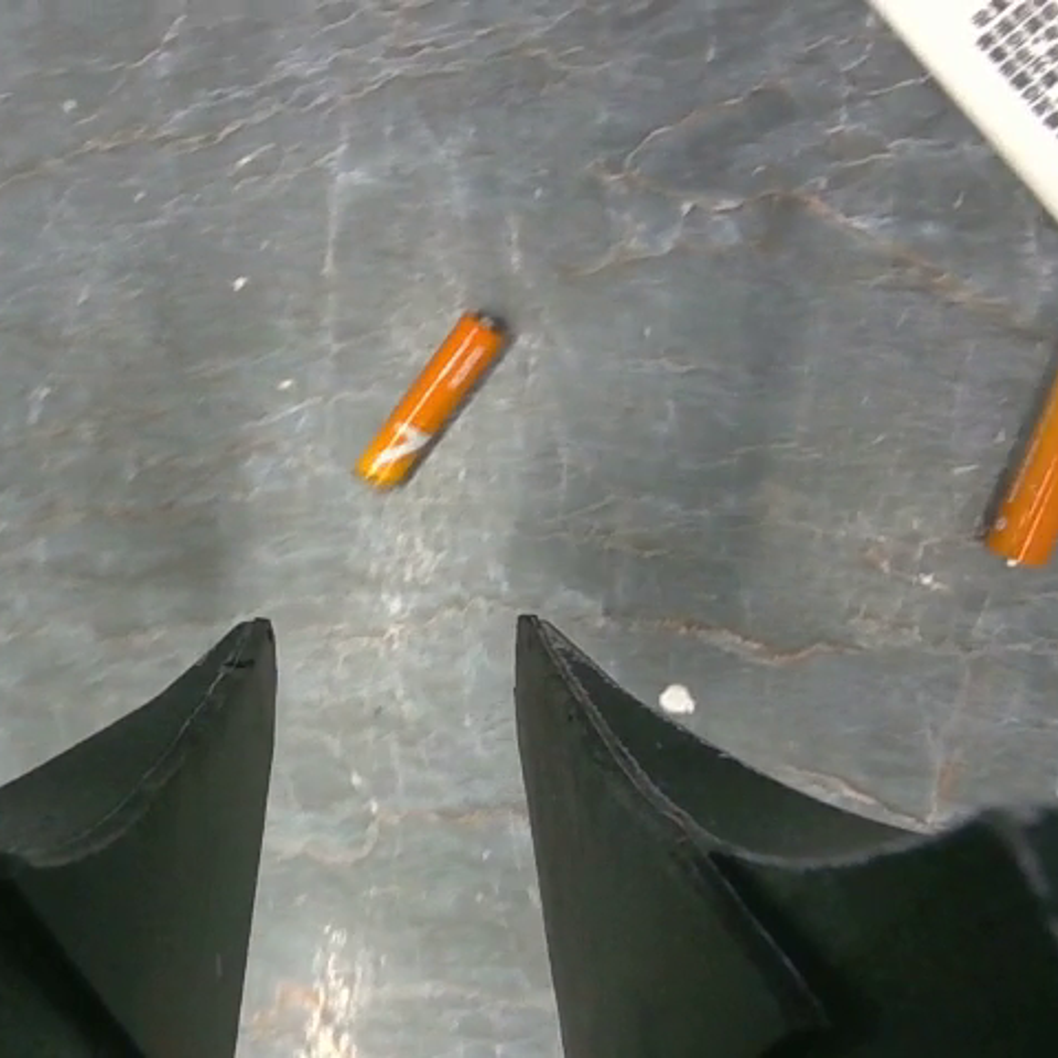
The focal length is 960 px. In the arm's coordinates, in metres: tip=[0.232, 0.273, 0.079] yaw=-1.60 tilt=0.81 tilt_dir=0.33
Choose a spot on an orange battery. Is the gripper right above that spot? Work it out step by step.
Orange battery: at (463, 362)
Where the gripper would land: (504, 568)
Error right in the picture ≈ -0.006 m
Error up in the picture ≈ 0.045 m
Picture right, in the arm's axes = (cos(yaw), sin(yaw)) = (cos(-1.60), sin(-1.60)) = (-0.029, -1.000)
Picture up, in the arm's axes = (-sin(yaw), cos(yaw)) = (1.000, -0.029)
Move = error right · picture right + error up · picture up = -0.006 · (-0.029, -1.000) + 0.045 · (1.000, -0.029) = (0.045, 0.005) m
Goal = tip + move = (0.232, 0.273) + (0.045, 0.005) = (0.277, 0.278) m
Length of the move = √(0.045² + 0.005²) = 0.045 m
Lined up (within 0.02 m)? 0.045 ≥ 0.02, so no
